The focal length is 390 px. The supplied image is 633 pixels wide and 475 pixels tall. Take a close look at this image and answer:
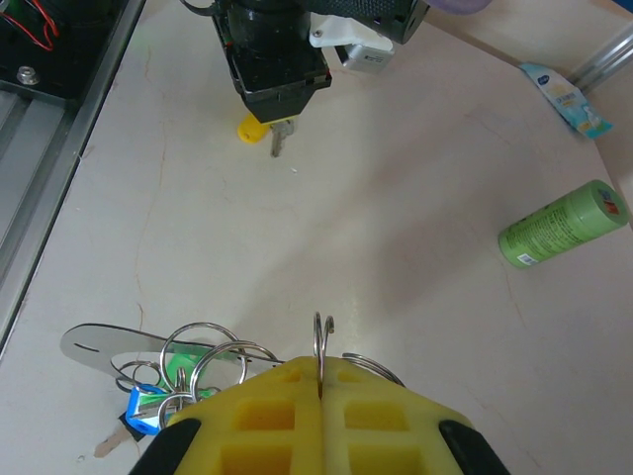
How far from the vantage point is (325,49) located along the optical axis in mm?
457

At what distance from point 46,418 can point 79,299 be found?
0.067m

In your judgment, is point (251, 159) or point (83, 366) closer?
point (83, 366)

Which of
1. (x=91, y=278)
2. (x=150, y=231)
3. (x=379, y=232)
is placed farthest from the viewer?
(x=379, y=232)

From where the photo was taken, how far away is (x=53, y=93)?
282 mm

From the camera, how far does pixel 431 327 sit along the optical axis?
34.1 centimetres

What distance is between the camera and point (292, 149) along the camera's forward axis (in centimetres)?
36.5

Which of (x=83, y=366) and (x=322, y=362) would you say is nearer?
(x=322, y=362)

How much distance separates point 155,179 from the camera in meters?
0.295

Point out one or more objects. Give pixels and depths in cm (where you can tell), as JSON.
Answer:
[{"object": "flat metal tag", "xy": [99, 344], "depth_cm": 22.6}, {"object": "keyring", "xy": [322, 336]}]

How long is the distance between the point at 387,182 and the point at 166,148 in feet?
0.697

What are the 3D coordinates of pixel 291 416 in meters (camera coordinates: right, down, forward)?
(-0.004, 0.032, 0.069)

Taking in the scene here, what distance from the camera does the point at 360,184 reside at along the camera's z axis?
0.381 m

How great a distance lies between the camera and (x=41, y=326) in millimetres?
224

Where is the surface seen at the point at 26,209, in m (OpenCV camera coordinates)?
(-0.186, -0.018, 0.249)

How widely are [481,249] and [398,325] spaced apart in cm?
15.0

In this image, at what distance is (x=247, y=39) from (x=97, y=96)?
144 mm

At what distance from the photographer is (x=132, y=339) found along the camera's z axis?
0.231 m
